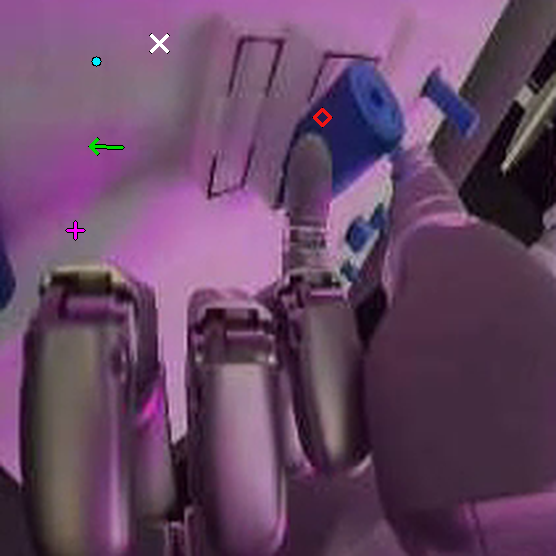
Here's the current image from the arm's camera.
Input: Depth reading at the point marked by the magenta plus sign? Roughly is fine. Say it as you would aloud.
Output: One hundred nineteen millimetres
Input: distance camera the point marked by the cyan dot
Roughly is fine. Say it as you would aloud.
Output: Eighty-eight millimetres
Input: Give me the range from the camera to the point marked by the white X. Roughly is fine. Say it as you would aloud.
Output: Ninety-seven millimetres
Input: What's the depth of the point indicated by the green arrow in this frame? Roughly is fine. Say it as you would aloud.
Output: One hundred four millimetres
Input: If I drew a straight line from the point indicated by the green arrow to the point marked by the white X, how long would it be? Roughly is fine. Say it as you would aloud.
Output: Thirty-three millimetres
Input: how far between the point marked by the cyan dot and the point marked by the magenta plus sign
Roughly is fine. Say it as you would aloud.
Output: Fifty millimetres
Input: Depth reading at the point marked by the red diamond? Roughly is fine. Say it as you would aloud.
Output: One hundred twenty-five millimetres
